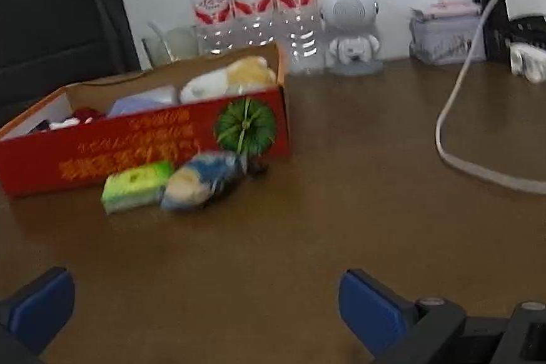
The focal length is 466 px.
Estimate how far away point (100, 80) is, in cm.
64.7
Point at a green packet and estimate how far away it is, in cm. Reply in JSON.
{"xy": [136, 183], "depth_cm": 40.5}
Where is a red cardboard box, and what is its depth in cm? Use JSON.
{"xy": [144, 145], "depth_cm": 44.0}
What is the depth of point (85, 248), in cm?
35.8
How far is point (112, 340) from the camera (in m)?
0.25
